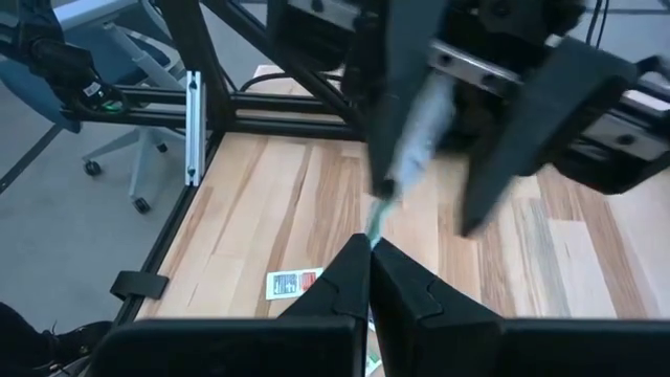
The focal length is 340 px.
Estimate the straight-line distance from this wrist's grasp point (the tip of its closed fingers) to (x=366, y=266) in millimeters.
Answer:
28

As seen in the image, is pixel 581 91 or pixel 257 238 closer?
pixel 581 91

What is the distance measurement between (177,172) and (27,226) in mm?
648

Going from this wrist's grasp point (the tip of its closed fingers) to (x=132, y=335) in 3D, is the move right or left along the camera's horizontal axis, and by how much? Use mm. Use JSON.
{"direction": "left", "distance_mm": 32}

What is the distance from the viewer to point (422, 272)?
3.07 inches

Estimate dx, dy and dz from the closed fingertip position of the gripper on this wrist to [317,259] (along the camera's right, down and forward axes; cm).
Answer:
(-3.1, 6.2, 28.3)

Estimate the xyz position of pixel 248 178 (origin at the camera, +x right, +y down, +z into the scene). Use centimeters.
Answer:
(-12.1, -1.5, 47.0)

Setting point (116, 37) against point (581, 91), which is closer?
point (581, 91)

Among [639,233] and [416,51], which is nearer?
[416,51]

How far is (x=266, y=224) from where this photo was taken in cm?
42.4

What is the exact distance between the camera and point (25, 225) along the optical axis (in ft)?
4.795

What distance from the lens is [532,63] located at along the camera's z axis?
141 mm

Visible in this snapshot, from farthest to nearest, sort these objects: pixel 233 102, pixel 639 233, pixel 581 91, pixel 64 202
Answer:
1. pixel 64 202
2. pixel 233 102
3. pixel 639 233
4. pixel 581 91

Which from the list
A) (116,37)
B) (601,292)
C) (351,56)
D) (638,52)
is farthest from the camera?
(638,52)

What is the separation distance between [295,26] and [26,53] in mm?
505

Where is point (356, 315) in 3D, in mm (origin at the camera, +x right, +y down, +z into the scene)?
(4, 22, 59)

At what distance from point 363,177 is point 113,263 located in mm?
1305

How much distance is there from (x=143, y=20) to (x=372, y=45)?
123.7cm

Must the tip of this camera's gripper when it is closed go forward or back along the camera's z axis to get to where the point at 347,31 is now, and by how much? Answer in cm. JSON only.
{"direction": "forward", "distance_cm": 5.3}

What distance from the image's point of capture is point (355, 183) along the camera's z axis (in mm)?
456

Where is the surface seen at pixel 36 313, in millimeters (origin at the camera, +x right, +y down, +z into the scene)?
(-1095, 453, 1230)

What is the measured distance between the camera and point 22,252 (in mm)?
1384

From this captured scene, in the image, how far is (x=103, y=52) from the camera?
3.443 feet

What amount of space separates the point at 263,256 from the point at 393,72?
0.325 meters

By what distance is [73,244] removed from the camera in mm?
1397

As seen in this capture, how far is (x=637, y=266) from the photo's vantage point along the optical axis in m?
0.369

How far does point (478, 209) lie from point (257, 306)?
0.316 meters
